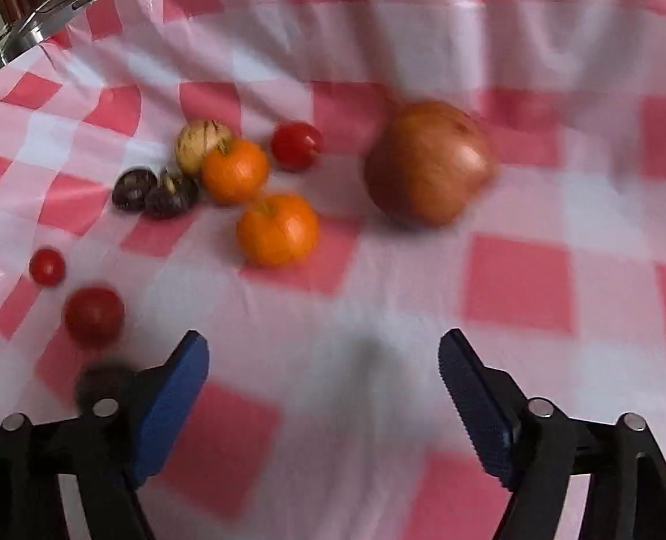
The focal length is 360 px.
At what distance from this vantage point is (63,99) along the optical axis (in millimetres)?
243

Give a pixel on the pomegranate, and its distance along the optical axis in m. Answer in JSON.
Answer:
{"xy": [430, 165], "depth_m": 0.141}

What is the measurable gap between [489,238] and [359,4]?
0.146m

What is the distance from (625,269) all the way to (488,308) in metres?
0.086

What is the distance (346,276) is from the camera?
0.569ft

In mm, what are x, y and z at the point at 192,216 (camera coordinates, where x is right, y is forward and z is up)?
(-96, 227, 36)

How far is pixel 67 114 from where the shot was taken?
23.9 cm

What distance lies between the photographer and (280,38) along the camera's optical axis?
19.1 cm

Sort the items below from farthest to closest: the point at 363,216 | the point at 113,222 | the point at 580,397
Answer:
the point at 113,222 → the point at 363,216 → the point at 580,397

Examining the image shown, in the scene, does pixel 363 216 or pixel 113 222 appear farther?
pixel 113 222

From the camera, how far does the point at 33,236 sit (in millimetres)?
228

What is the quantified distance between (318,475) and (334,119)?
213 millimetres

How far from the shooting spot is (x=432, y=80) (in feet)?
0.589

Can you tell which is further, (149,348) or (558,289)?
(149,348)

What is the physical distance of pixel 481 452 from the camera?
7.8 cm

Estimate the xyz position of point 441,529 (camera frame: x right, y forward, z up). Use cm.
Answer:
(3.8, 9.5, -9.1)

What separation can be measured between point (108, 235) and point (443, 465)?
26.6cm

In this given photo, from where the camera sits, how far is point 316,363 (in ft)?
0.481
